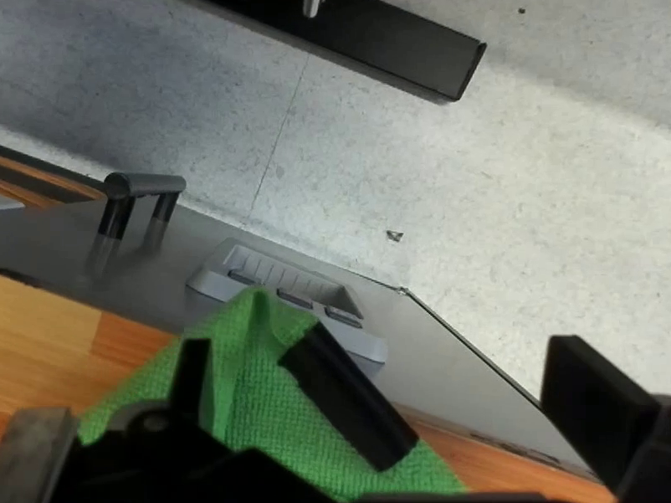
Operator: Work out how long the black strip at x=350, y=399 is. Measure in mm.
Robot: 49 millimeters
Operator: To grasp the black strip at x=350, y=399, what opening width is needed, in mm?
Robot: 18 millimeters
